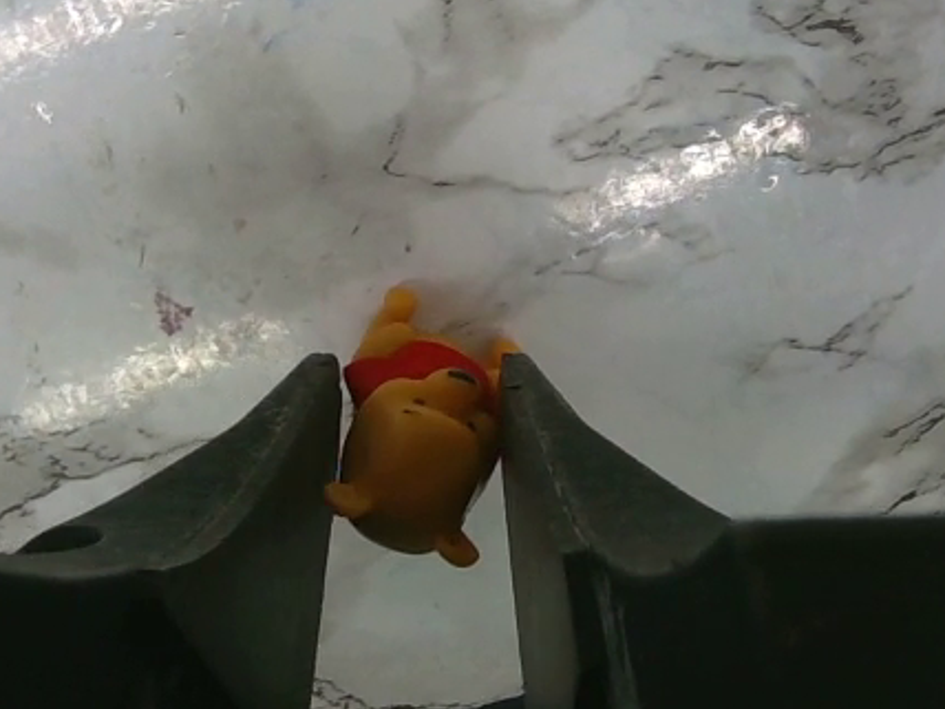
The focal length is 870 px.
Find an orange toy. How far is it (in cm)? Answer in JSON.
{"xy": [420, 445], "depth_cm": 13.2}
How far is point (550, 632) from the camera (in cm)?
8.1
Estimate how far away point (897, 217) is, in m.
0.16
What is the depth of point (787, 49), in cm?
15.4
